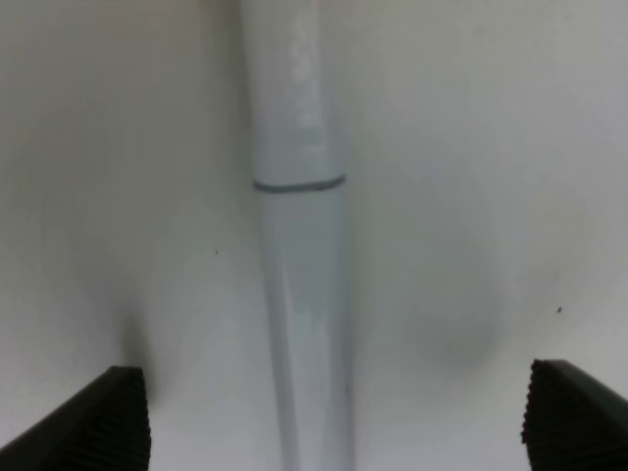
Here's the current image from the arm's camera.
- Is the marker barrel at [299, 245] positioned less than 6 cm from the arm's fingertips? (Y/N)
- Y
